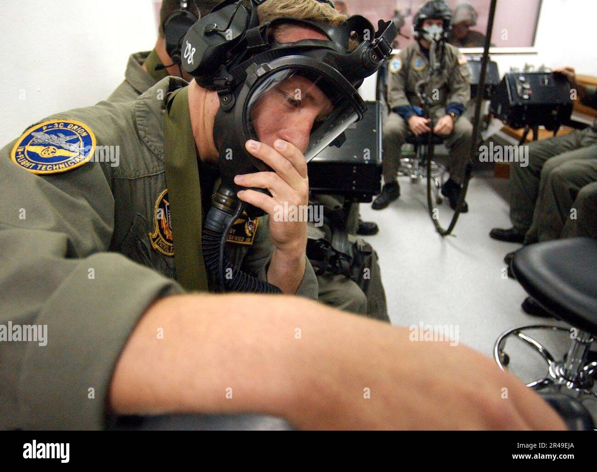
width across the clear mask lens (centimeters): 14
the clear mask lens z distance from camera (centimeters): 58
estimated depth of the mask hose at [218, 242] (centimeters): 57
